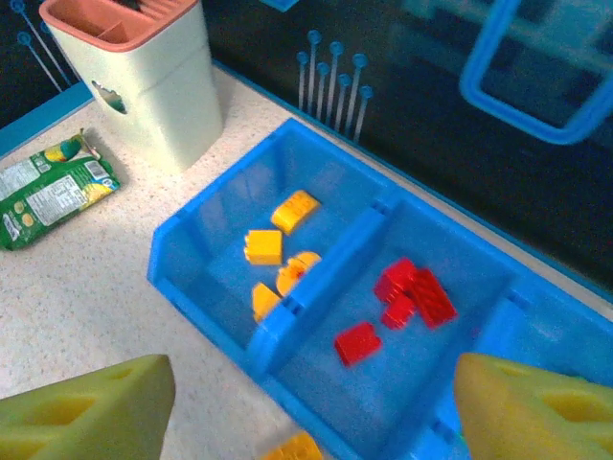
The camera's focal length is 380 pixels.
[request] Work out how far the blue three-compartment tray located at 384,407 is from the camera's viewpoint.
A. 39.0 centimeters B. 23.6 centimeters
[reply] A.
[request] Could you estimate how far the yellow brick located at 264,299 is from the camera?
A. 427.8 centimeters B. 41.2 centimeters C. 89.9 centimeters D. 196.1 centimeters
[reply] B.
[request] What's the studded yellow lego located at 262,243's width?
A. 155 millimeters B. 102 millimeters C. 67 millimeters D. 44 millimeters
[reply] D.
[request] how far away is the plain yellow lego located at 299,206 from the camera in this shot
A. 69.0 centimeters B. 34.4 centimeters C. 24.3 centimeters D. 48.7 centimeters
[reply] D.
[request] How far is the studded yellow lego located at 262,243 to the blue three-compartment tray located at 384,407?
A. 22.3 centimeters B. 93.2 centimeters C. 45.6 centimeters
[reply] A.
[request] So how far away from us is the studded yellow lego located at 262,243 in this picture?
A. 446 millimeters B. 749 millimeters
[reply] A.
